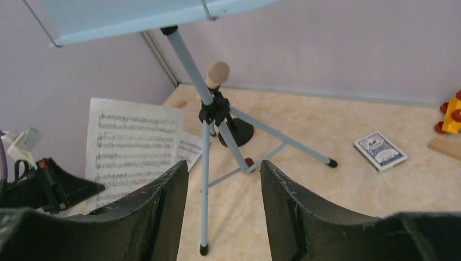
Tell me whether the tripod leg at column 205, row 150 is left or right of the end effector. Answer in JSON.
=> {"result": "left"}
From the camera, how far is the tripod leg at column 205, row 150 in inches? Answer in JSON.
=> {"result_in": 18}
